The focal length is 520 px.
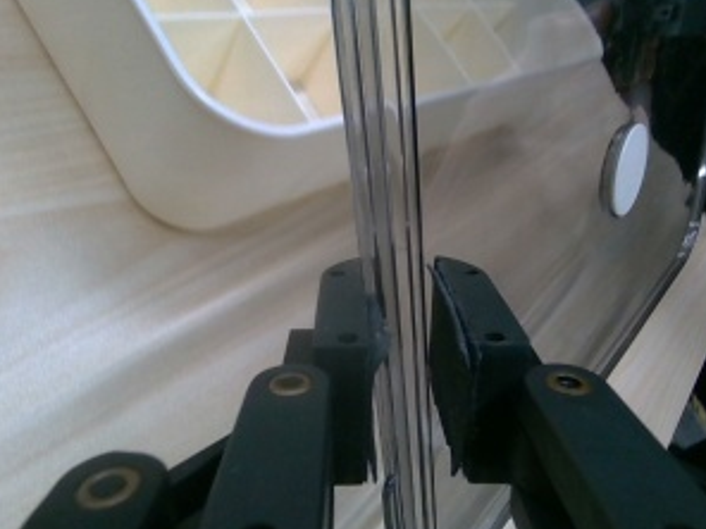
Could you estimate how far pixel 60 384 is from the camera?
158mm

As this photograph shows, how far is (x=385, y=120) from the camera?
0.08 metres

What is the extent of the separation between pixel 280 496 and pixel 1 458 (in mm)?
133

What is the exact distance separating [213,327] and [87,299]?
4.4 centimetres

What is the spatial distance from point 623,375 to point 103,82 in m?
0.33

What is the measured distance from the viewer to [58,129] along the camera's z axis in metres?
0.19

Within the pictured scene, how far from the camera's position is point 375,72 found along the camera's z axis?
0.08 metres

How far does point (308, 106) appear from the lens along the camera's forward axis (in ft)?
0.85

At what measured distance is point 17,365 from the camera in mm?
153

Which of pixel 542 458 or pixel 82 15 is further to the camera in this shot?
pixel 82 15

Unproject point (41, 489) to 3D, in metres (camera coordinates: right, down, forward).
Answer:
(-0.089, 0.064, 0.145)

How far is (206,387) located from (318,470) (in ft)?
0.45

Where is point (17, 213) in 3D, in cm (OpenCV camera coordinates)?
(-11.2, -1.7, 17.1)

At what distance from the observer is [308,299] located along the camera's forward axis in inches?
8.73

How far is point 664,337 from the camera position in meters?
0.38

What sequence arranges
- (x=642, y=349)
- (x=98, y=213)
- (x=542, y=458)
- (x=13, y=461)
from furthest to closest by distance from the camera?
(x=642, y=349) → (x=98, y=213) → (x=13, y=461) → (x=542, y=458)

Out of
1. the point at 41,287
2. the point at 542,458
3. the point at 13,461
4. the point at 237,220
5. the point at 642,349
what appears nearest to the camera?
the point at 542,458

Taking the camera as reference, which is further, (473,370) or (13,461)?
(13,461)

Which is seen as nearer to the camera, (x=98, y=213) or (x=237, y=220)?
(x=98, y=213)

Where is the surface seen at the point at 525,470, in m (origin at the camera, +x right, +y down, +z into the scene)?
(0.025, 0.029, 0.073)

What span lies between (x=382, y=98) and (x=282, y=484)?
0.05 meters

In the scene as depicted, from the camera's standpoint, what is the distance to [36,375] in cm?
15.5
